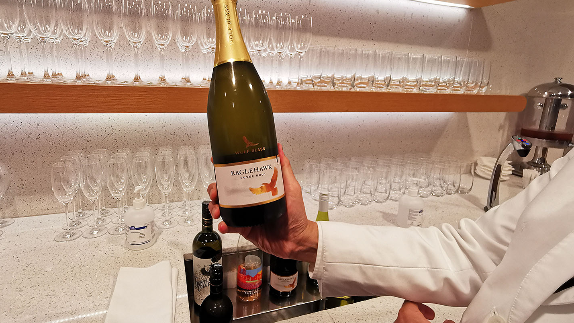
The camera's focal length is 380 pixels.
The camera sees the white wine label seen at column 249, row 182 at a depth of 18.8 inches.
The wine glass seen at column 1, row 14 sits 28.1 inches from the camera.
The straight-line distance between the wine glass seen at column 1, row 14 and the white wine label seen at column 249, row 182 is 23.6 inches.
